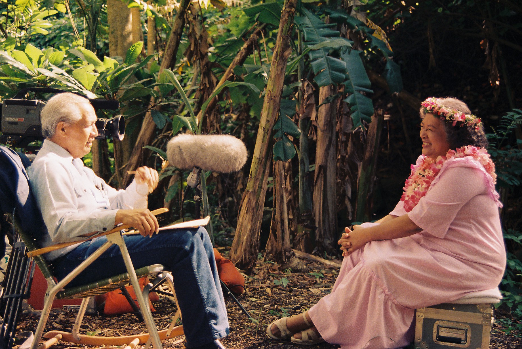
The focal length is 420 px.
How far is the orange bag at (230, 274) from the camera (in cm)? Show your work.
Edges: (213, 250), (244, 289)
Physical size ≈ 33.7 cm
Apparent size = √((244 − 213)² + (289 − 250)²) = 50 px
Distance = focal length × physical size / apparent size = 420 × 33.7 / 50 = 283.1 cm
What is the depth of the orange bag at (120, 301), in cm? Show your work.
Edges: (105, 299), (158, 295)
Physical size ≈ 33.2 cm
Apparent size = √((158 − 105)² + (299 − 295)²) = 53 px
Distance = focal length × physical size / apparent size = 420 × 33.2 / 53 = 263.1 cm
